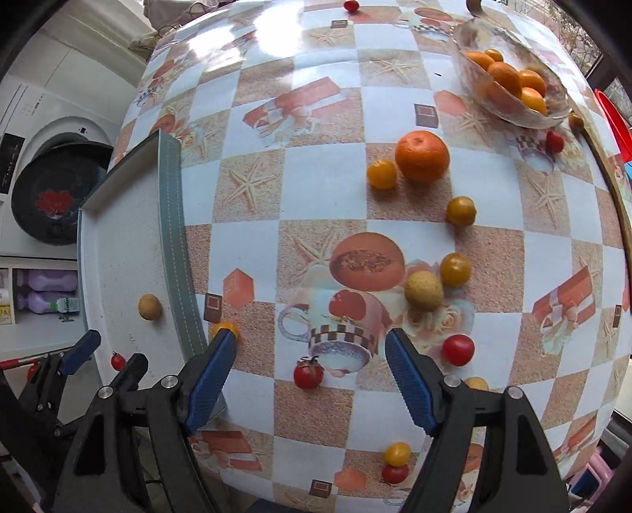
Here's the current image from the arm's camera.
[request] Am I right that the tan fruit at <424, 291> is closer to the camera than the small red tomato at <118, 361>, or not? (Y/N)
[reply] Y
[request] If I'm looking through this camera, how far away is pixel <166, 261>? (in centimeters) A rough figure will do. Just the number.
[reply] 17
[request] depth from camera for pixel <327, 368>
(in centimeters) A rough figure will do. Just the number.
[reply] 17
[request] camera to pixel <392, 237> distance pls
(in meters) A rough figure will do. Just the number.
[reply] 0.16
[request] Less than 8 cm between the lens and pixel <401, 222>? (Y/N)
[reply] N
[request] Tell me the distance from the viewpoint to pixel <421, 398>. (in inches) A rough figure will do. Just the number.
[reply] 3
